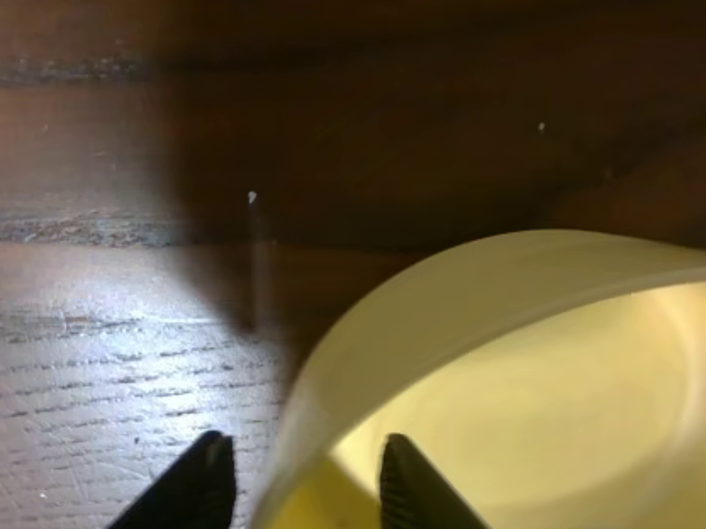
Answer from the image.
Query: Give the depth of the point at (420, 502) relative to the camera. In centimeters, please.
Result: 6.9
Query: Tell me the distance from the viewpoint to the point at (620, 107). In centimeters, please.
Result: 10.8
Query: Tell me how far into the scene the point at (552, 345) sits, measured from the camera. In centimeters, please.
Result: 11.8
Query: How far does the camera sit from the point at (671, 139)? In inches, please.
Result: 4.4
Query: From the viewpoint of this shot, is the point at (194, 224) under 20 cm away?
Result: yes
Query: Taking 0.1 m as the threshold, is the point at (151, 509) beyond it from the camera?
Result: no
